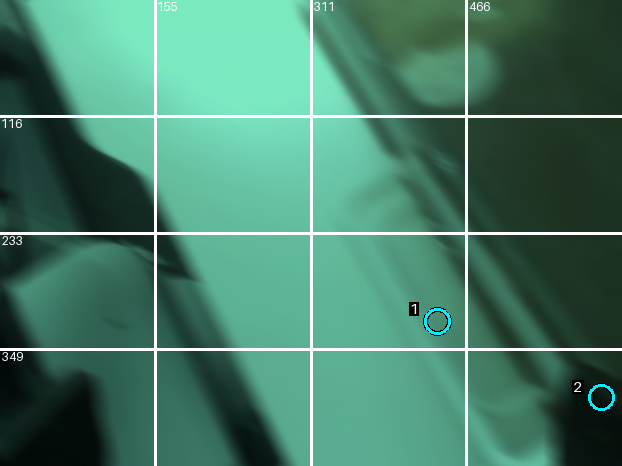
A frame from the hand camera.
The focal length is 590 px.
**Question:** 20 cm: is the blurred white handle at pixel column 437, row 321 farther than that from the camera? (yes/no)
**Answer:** Yes

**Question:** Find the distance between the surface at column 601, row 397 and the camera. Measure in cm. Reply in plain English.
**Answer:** From the lens, the surface at column 601, row 397 is about 10.0 cm away.

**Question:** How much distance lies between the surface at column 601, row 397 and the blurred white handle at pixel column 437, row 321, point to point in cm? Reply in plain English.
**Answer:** The blurred white handle at pixel column 437, row 321 lies at a distance from the surface at column 601, row 397 of about 23.2 cm.

